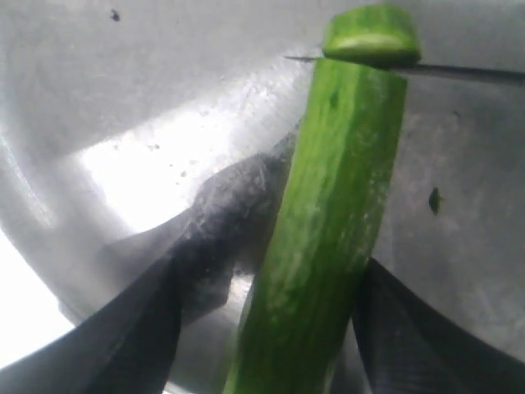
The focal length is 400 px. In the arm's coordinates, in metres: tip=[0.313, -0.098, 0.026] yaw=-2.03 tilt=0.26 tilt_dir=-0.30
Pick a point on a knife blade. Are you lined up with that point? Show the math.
Knife blade: pixel (459, 72)
Spot straight below the gripper: (266, 286)
Offset right in the picture: about 0.056 m
Offset up in the picture: about 0.063 m
Picture right, in the arm's axes = (cos(yaw), sin(yaw)) = (cos(-2.03), sin(-2.03)) = (-0.443, -0.896)
Picture up, in the arm's axes = (-sin(yaw), cos(yaw)) = (0.896, -0.443)
Move = offset right * picture right + offset up * picture up = 0.056 * (-0.443, -0.896) + 0.063 * (0.896, -0.443) = (0.032, -0.078) m
Target = tip + move = (0.313, -0.098) + (0.032, -0.078) = (0.345, -0.176) m
Distance to move = sqrt(0.032^2 + (-0.078)^2) = 0.084 m
Lined up (within 0.02 m)? 0.084 >= 0.02, so no
